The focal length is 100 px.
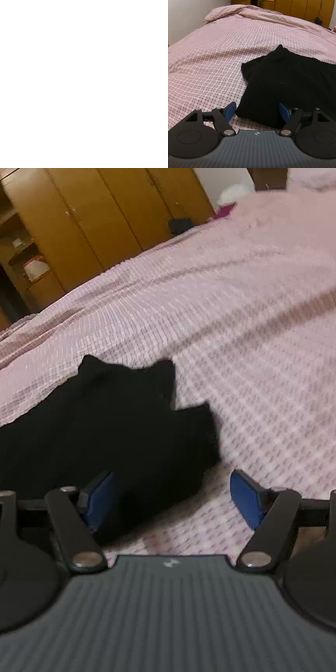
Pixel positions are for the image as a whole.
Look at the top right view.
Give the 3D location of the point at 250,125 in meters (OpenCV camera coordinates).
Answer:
(-0.003, 0.066, 0.145)

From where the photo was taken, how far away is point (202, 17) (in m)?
1.52

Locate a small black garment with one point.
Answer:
(290, 82)

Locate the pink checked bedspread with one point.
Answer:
(206, 64)

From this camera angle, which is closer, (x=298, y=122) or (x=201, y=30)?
(x=298, y=122)

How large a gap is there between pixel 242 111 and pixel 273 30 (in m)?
0.50

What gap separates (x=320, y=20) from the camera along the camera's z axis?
1.66m

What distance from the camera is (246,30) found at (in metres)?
0.45

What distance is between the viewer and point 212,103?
0.568ft

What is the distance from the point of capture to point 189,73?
0.24 meters

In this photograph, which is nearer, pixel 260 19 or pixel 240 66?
pixel 240 66

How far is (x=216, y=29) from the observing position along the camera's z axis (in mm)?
481

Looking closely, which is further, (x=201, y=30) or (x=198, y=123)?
(x=201, y=30)

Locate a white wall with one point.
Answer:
(173, 26)

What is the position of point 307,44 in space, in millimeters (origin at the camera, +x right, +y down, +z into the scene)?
(258, -183, 370)

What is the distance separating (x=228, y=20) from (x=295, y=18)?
63.5cm

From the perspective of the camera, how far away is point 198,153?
3.9 centimetres

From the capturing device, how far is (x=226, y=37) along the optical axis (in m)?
0.38

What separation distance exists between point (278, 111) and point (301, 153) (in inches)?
3.79

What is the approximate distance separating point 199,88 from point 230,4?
3474 mm
